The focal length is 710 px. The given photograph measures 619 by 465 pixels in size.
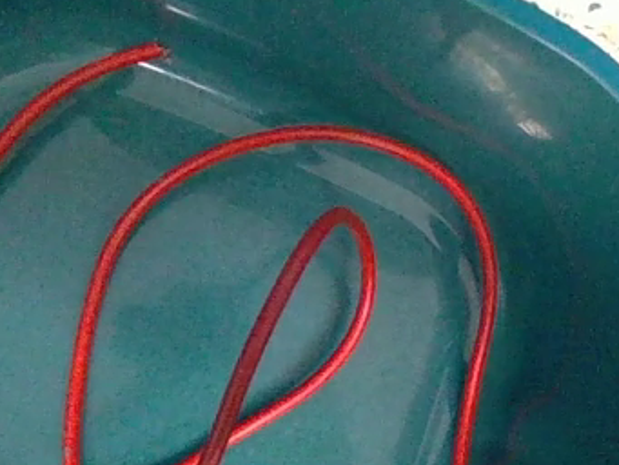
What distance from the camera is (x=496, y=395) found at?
158mm

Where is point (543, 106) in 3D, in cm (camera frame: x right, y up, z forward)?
(4.1, 2.2, 12.2)

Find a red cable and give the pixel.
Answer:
[320,133]

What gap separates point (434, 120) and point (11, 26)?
88 mm

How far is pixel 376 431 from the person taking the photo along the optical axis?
160 millimetres

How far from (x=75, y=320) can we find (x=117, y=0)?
0.214 ft

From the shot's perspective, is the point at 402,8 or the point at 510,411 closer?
the point at 402,8

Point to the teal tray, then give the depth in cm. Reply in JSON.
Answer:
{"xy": [610, 129], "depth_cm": 11.6}

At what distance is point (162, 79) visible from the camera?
0.159m

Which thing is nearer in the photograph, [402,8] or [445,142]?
[402,8]

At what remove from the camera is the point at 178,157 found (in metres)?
0.160

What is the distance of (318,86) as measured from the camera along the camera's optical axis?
0.151 m

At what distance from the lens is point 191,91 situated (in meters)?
0.160

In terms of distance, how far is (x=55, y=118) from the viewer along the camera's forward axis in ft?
0.514

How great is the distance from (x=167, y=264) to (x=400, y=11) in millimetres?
74

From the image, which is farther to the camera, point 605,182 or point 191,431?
point 191,431

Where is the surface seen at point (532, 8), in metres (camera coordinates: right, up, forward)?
(0.036, 0.036, 0.112)

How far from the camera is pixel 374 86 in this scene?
0.143 m

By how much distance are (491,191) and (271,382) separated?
0.211 feet
